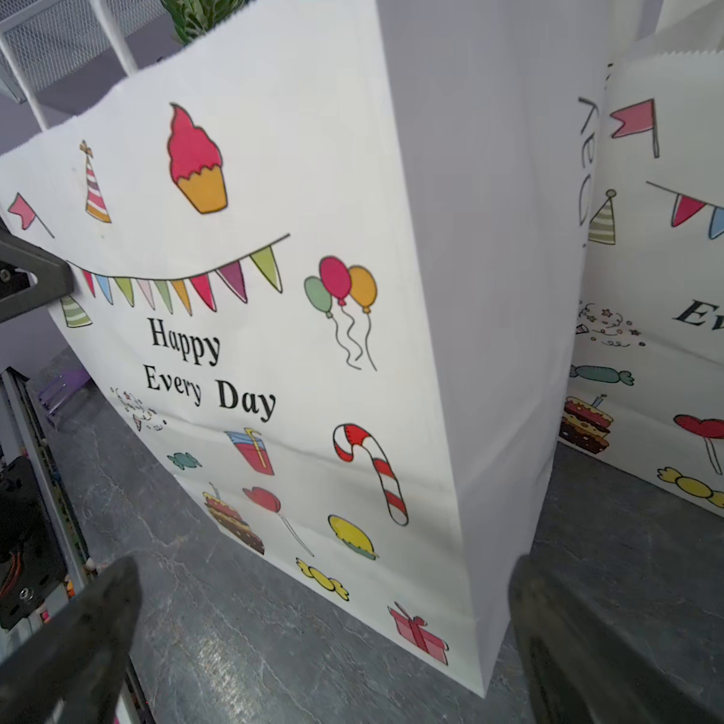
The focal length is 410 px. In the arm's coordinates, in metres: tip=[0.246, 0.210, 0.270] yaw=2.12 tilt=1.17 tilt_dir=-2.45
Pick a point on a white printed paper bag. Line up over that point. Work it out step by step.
White printed paper bag: at (307, 204)
Spot straight below the gripper: (409, 648)
Gap right in the image: about 0.014 m (as if seen from straight overhead; perspective puts the point's pixel left of the landing spot)
Gap up in the image: about 0.057 m
Image right, in the arm's axes = (cos(yaw), sin(yaw)) = (cos(2.12), sin(2.12)) = (-0.522, 0.853)
Image up, in the arm's axes = (-sin(yaw), cos(yaw)) = (-0.853, -0.522)
Move = gap right * image right + gap up * image up = 0.014 * (-0.522, 0.853) + 0.057 * (-0.853, -0.522) = (-0.056, -0.018) m
New position = tip + move = (0.246, 0.210) + (-0.056, -0.018) = (0.190, 0.192) m
Distance to move = sqrt((-0.056)^2 + (-0.018)^2) = 0.059 m
Lined up to begin with (within 0.02 m)? 0.059 >= 0.02, so no
